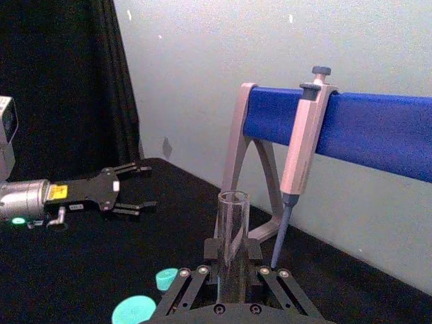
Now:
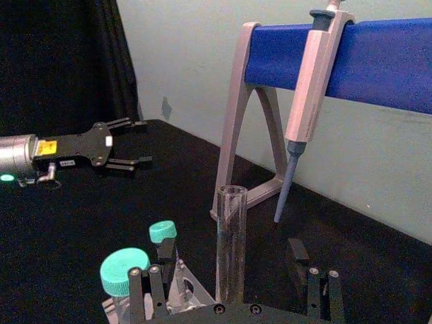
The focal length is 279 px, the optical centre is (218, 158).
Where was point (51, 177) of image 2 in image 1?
[61, 221]
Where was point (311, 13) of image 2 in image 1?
[301, 86]
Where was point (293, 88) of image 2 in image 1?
[287, 145]
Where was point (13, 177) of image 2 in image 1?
[24, 221]
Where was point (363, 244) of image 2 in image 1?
[357, 289]
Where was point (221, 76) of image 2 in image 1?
[221, 122]
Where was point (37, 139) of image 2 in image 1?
[49, 184]
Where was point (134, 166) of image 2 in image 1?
[139, 211]
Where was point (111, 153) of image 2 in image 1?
[118, 197]
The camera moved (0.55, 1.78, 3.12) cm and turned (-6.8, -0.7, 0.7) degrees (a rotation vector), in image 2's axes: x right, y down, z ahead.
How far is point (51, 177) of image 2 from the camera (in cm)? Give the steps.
Match in image 1: (61, 221)
Lens distortion: small
Without the rotation = (61, 221) rotated by (6.8, 0.7, -0.7) degrees = (69, 188)
Parallax in x = 69 - 51 = 18 px
Pixels from centre = 69 - 218 = -149 px
Depth = (focal length * move right - pixels from centre * move ahead) / parallax = (279 * 0.55 - (-149) * 3.12) / 18 = (153.45 - (-464.88)) / 18 = 618.33 / 18 = 34.4 cm
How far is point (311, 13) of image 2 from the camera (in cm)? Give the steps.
Match in image 1: (301, 86)
Lens distortion: small
Without the rotation = (301, 86) rotated by (6.8, 0.7, -0.7) degrees = (307, 48)
Parallax in y = 48 - 13 = 35 px
Pixels from centre = 48 - 158 = -110 px
Depth = (focal length * move down - pixels from centre * move ahead) / parallax = (279 * 1.78 - (-110) * 3.12) / 35 = (496.62 - (-343.2)) / 35 = 839.82 / 35 = 24.0 cm
